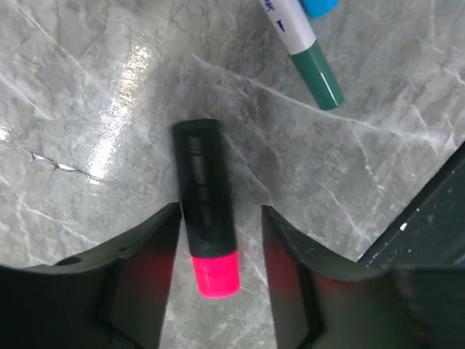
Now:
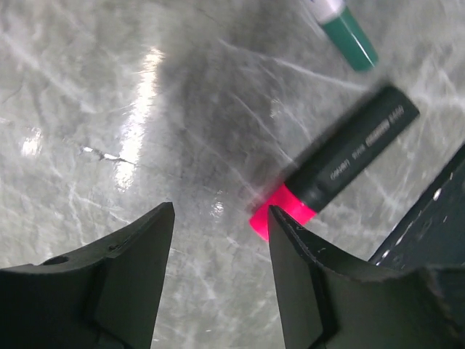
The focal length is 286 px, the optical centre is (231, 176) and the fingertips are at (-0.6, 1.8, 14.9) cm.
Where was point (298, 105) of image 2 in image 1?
[271, 128]
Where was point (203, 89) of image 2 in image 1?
[172, 105]
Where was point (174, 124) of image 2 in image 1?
[138, 138]
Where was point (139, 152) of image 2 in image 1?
[98, 164]
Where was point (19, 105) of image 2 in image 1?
out of view
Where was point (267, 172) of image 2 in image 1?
[236, 195]
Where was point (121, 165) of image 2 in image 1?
[78, 177]
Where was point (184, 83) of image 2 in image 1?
[152, 96]
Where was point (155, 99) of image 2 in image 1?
[119, 111]
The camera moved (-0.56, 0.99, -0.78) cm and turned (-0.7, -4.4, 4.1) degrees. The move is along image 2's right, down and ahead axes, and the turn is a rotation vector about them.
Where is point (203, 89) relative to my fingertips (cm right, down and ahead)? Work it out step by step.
In image 1: (172, 105)
Lens distortion: small
Corrected for the turn = (172, 105) rotated by (0.7, 4.4, -4.1) degrees = (189, 106)
Parallax in y = 106 - 89 = 17 px
Pixels from centre = 106 - 176 = -70 px
Depth = (focal length * move down - pixels from centre * move ahead) / parallax = (286 * 0.99 - (-70) * (-0.78)) / 17 = (283.14 - 54.6) / 17 = 228.54 / 17 = 13.4 cm
Right of the camera = (x - centre x) * depth / focal length = (203 - 231) * 13.4 / 286 = -1.3 cm
Down from the camera = (y - centre y) * depth / focal length = (89 - 176) * 13.4 / 286 = -4.1 cm
Offset = (right, down, depth) - fingertips = (-1.3, -4.1, 13.4) - (-0.6, 1.8, 14.9) = (-0.7, -5.9, -1.5) cm
Between the fingers? no
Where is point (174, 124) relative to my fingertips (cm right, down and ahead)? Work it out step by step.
In image 1: (138, 138)
Lens distortion: small
Corrected for the turn = (138, 138) rotated by (0.7, 4.4, -4.1) degrees = (159, 141)
Parallax in y = 141 - 124 = 17 px
Pixels from centre = 141 - 176 = -35 px
Depth = (focal length * move down - pixels from centre * move ahead) / parallax = (286 * 0.99 - (-35) * (-0.78)) / 17 = (283.14 - 27.3) / 17 = 255.84 / 17 = 15.0 cm
Right of the camera = (x - centre x) * depth / focal length = (174 - 231) * 15.0 / 286 = -3.0 cm
Down from the camera = (y - centre y) * depth / focal length = (124 - 176) * 15.0 / 286 = -2.7 cm
Offset = (right, down, depth) - fingertips = (-3.0, -2.7, 15.0) - (-0.6, 1.8, 14.9) = (-2.4, -4.5, 0.1) cm
Between the fingers? no
